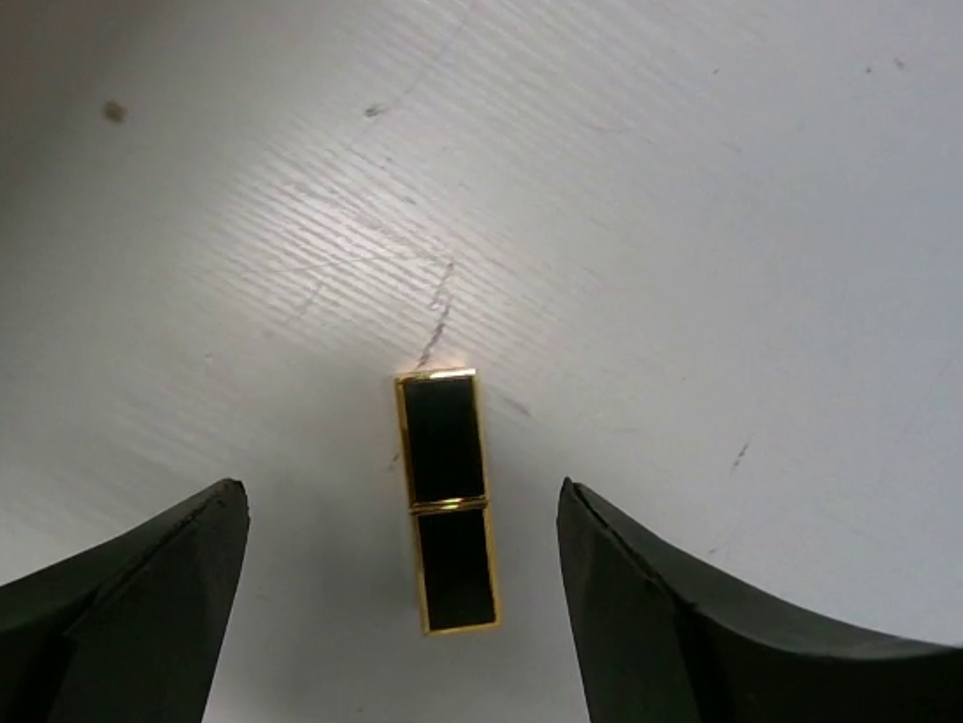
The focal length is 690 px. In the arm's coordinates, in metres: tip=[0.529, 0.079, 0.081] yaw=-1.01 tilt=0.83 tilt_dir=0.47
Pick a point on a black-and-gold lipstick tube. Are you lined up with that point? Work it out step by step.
Black-and-gold lipstick tube: pixel (448, 502)
Where the gripper would land, going straight down: (390, 463)
Offset right in the picture ≈ 0.016 m
Offset up in the picture ≈ -0.009 m
Picture right, in the arm's axes = (cos(yaw), sin(yaw)) = (cos(-1.01), sin(-1.01)) = (0.532, -0.847)
Picture up, in the arm's axes = (-sin(yaw), cos(yaw)) = (0.847, 0.532)
Move = offset right * picture right + offset up * picture up = 0.016 * (0.532, -0.847) + (-0.009) * (0.847, 0.532) = (0.001, -0.018) m
Target = tip + move = (0.529, 0.079) + (0.001, -0.018) = (0.530, 0.061) m
Length of the move = sqrt(0.001^2 + (-0.018)^2) = 0.018 m
Lined up (within 0.02 m)? 0.018 < 0.02, so yes
